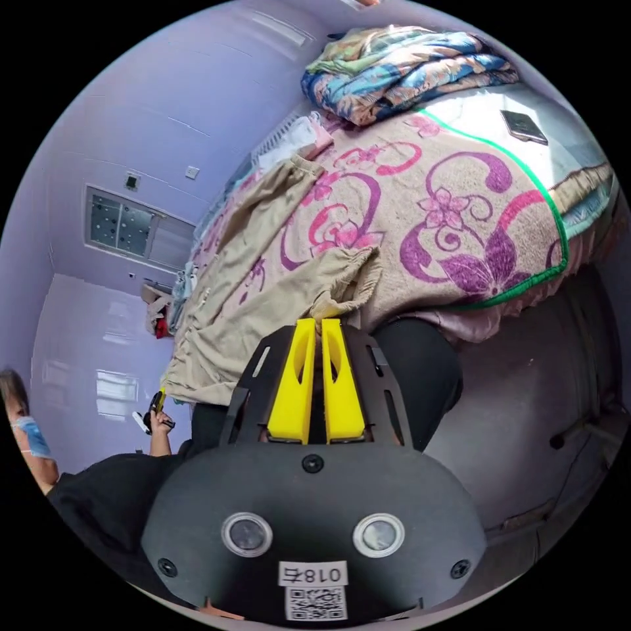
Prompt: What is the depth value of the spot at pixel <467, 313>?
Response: 18.5 cm.

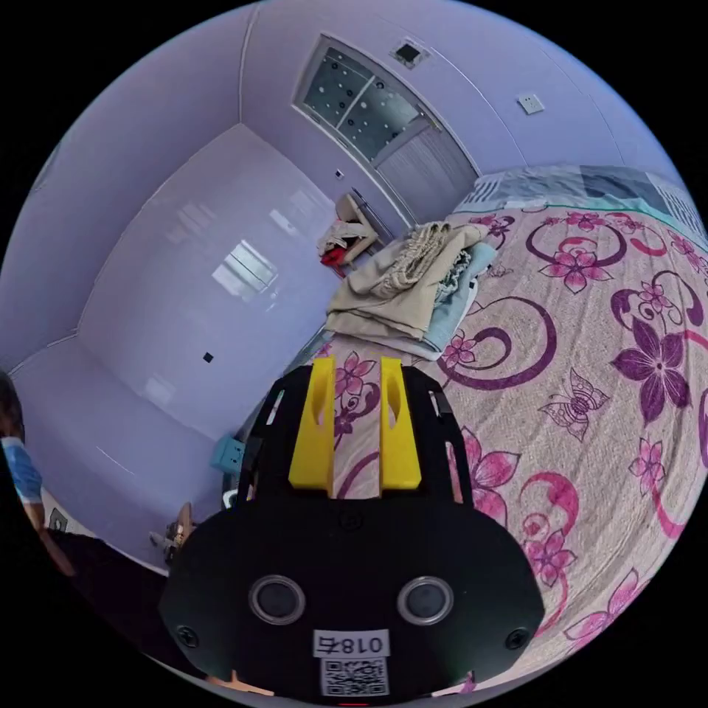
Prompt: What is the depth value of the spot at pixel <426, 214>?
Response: 122.9 cm.

